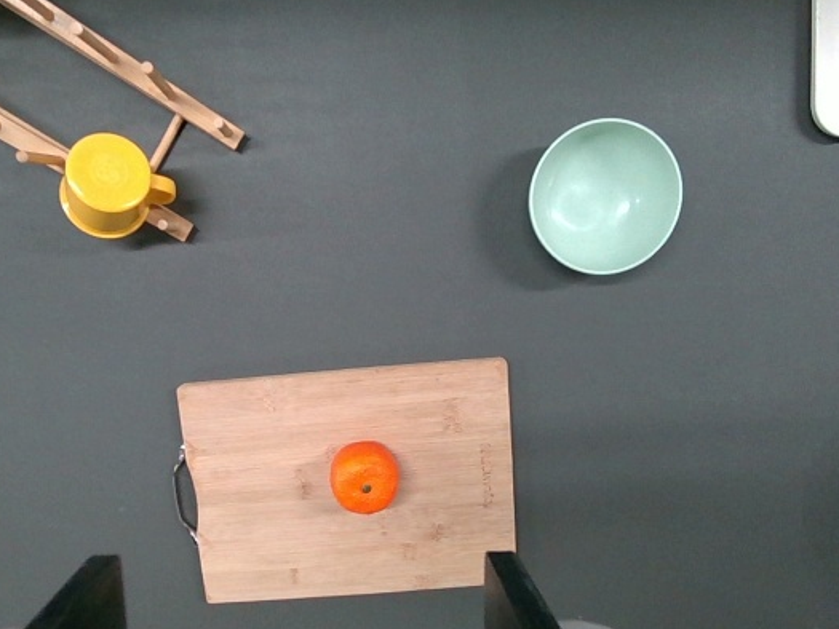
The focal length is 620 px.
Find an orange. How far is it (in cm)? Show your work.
Position in the image: (363, 471)
Opposite edges: (365, 441), (365, 513)
Span in pixels = 513 - 441 = 72 px
True span ≈ 6.7 cm
Depth = focal length × true span / span in pixels = 620 × 6.7 / 72 = 57.7 cm
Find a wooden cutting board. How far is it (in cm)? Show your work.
Position in the image: (264, 436)
Opposite edges: (195, 494), (510, 469)
Span in pixels = √((510 - 195)² + (494 - 469)²) = 316 px
True span ≈ 32.4 cm
Depth = focal length × true span / span in pixels = 620 × 32.4 / 316 = 63.6 cm
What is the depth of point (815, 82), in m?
0.570
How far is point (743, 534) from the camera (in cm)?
64.1
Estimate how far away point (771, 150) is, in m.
0.585
